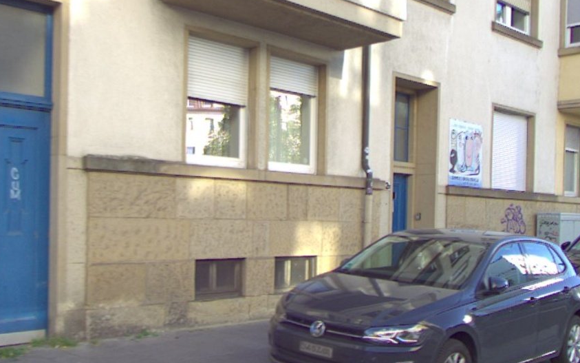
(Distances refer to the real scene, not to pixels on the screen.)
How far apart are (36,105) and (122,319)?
253 cm

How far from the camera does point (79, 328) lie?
7402mm

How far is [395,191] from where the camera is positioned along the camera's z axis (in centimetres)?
1191

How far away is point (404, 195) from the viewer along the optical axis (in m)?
13.0

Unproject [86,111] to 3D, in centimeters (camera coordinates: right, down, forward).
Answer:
(-230, -76, 756)

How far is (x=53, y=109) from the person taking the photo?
7.40 metres

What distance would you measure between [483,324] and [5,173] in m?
4.97

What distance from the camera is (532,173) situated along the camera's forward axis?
51.2 ft

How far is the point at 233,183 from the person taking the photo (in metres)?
9.09

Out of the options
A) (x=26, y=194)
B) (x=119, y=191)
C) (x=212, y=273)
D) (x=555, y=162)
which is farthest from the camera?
(x=555, y=162)

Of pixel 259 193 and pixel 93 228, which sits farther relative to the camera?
pixel 259 193

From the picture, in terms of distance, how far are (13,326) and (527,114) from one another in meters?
12.1

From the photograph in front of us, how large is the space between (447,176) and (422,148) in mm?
677

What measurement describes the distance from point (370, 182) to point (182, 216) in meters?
3.66

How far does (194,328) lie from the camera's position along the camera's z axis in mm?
8279

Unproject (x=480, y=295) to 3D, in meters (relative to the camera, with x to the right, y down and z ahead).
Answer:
(1.63, 0.95, 6.07)

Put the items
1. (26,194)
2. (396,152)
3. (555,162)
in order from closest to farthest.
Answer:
(26,194)
(396,152)
(555,162)

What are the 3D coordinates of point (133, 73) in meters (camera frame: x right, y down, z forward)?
(-1.86, -1.23, 7.97)

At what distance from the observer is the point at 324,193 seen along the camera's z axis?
1041 cm

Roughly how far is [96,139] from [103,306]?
6.04ft

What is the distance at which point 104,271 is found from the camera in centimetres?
759

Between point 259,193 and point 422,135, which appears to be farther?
point 422,135

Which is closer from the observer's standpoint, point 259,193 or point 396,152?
point 259,193
